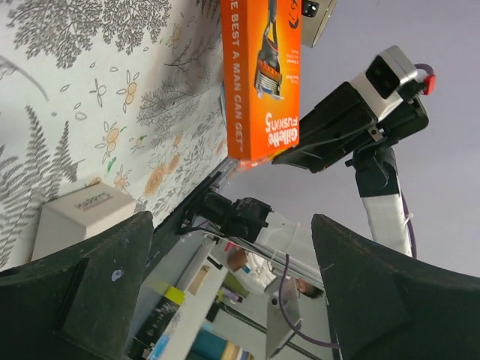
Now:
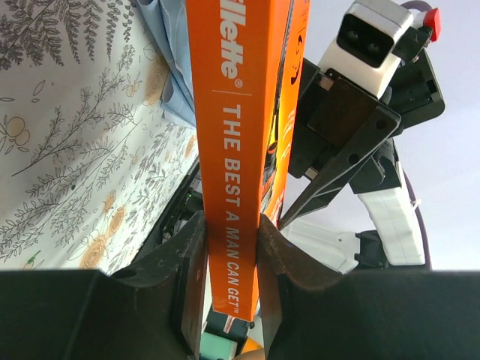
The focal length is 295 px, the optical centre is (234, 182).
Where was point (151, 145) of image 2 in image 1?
[207, 117]
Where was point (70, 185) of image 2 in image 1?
[173, 100]
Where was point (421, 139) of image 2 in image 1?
[411, 181]
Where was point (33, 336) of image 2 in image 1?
on the gripper
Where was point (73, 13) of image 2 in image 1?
out of view
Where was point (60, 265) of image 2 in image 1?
[145, 163]
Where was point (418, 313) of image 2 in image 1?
on the gripper
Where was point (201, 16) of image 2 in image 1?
moved
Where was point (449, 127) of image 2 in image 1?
[435, 173]
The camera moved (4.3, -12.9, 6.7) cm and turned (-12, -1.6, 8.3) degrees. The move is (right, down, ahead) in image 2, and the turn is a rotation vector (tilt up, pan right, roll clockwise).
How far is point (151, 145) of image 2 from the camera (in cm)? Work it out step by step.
In image 1: (207, 117)
Lens distortion: small
Without the rotation = (207, 117) rotated by (12, 1.6, -8.3) degrees = (199, 53)
Shift in y = 53 - 145 = -92 px
Pixels from centre = 53 - 182 = -129 px
Depth = (focal length * move down - pixels from centre * move ahead) / shift = (295 * (-12.9) - (-129) * 6.7) / (-92) = (-3805.5 - (-864.3)) / (-92) = -2941.2 / (-92) = 32.0 cm
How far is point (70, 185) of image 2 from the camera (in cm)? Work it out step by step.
In image 1: (173, 100)
Lens distortion: small
Without the rotation = (173, 100) rotated by (12, 1.6, -8.3) degrees = (160, 39)
Shift in y = 39 - 185 = -146 px
Pixels from centre = 39 - 182 = -143 px
Depth = (focal length * move down - pixels from centre * move ahead) / shift = (295 * (-12.9) - (-143) * 6.7) / (-146) = (-3805.5 - (-958.1)) / (-146) = -2847.4 / (-146) = 19.5 cm
